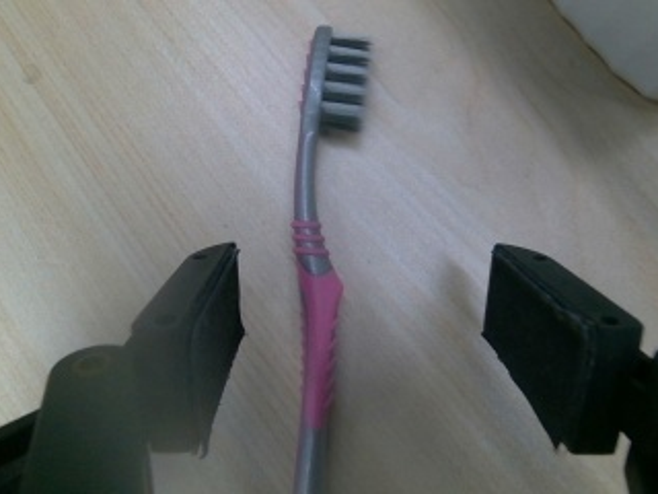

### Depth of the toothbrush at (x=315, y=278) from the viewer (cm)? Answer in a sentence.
Relative to the camera, the toothbrush at (x=315, y=278) sits at a depth of 11.4 centimeters.

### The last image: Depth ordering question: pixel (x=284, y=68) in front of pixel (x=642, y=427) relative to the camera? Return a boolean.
false

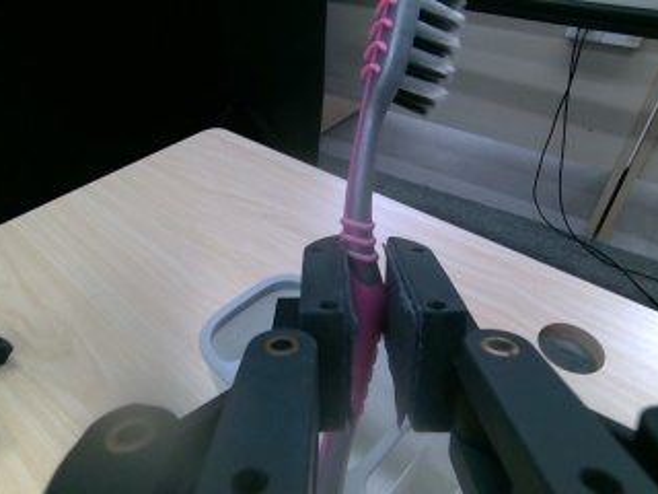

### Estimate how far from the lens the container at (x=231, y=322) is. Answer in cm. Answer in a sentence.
From where the picture was taken, the container at (x=231, y=322) is about 25.3 centimeters away.

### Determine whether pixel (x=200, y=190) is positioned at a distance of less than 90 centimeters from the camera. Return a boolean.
true

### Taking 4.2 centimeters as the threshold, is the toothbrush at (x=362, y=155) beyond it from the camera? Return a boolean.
true

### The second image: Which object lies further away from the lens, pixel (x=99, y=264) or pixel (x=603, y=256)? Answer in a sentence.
Of pixel (x=99, y=264) and pixel (x=603, y=256), the one with the larger depth is pixel (x=603, y=256).

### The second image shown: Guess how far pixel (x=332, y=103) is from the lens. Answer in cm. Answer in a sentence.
Looking through the camera, pixel (x=332, y=103) is about 209.4 centimeters away.

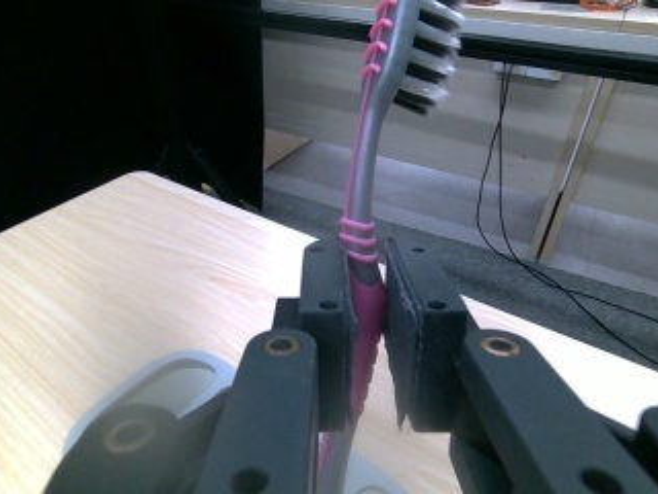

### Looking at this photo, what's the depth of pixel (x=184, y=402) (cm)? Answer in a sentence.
Along the camera's viewing axis, pixel (x=184, y=402) is 22.4 centimeters out.

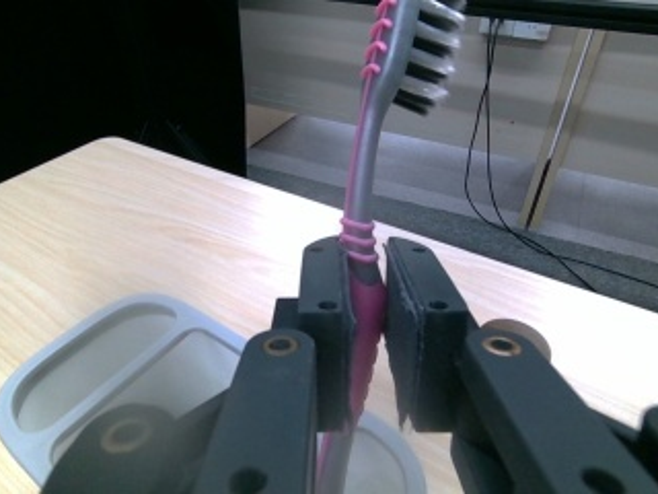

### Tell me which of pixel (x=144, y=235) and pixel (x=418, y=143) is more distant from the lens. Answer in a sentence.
Between pixel (x=144, y=235) and pixel (x=418, y=143), the object deeper in the scene is pixel (x=418, y=143).

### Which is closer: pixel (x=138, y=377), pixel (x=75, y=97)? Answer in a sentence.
Of pixel (x=138, y=377) and pixel (x=75, y=97), the lower depth value goes to pixel (x=138, y=377).

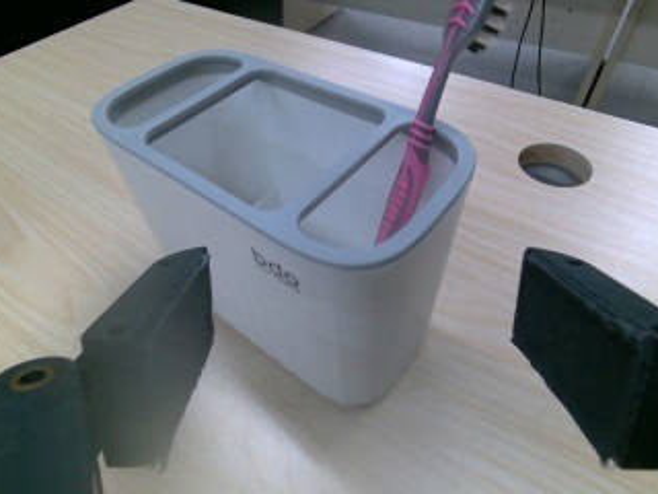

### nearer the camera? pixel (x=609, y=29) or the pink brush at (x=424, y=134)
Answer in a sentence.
Comparing pixel (x=609, y=29) and the pink brush at (x=424, y=134), the smaller distance from the camera belongs to the pink brush at (x=424, y=134).

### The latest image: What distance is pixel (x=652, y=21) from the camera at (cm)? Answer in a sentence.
The scene depth at pixel (x=652, y=21) is 110.2 centimeters.

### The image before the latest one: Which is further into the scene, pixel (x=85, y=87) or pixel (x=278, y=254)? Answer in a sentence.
Of pixel (x=85, y=87) and pixel (x=278, y=254), the one with the larger depth is pixel (x=85, y=87).

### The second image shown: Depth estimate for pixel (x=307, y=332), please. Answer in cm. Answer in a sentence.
The camera is separated from pixel (x=307, y=332) by 7.6 centimeters.

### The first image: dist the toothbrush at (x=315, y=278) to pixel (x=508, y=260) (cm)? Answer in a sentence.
The direct distance between the toothbrush at (x=315, y=278) and pixel (x=508, y=260) works out to 4.7 centimeters.

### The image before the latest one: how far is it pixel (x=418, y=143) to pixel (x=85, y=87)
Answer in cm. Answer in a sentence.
The segment joining pixel (x=418, y=143) and pixel (x=85, y=87) has a length of 103.3 centimeters.

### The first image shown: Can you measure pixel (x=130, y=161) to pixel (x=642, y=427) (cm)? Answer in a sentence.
The straight-line distance between pixel (x=130, y=161) and pixel (x=642, y=427) is 13.3 centimeters.

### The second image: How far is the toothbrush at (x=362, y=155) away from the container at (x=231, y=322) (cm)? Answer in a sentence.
The distance of the toothbrush at (x=362, y=155) from the container at (x=231, y=322) is about 18.3 centimeters.

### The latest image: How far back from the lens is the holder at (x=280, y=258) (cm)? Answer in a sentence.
The scene depth at the holder at (x=280, y=258) is 13.6 centimeters.

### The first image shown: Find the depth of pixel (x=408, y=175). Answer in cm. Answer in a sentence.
The distance between the lens and pixel (x=408, y=175) is 12.8 centimeters.

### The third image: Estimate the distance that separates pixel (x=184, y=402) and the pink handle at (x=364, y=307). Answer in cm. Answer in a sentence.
The vector from pixel (x=184, y=402) to the pink handle at (x=364, y=307) has a length of 16.7 centimeters.

